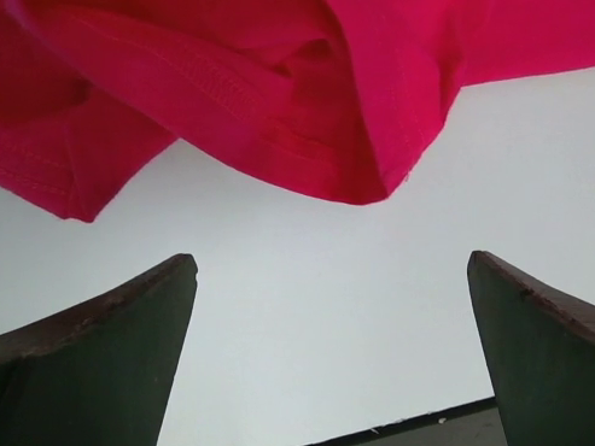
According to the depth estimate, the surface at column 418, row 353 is 11.2 inches from the camera.
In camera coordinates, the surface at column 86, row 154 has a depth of 5.6 inches.
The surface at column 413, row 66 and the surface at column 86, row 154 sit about 4.5 inches from each other.
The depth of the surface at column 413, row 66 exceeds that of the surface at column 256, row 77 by 0.9 inches.
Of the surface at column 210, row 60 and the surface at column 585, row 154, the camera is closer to the surface at column 210, row 60.
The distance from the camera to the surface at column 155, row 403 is 4.7 inches.
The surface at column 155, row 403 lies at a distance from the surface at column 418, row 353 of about 7.8 inches.
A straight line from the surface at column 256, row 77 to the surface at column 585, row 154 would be 7.9 inches long.
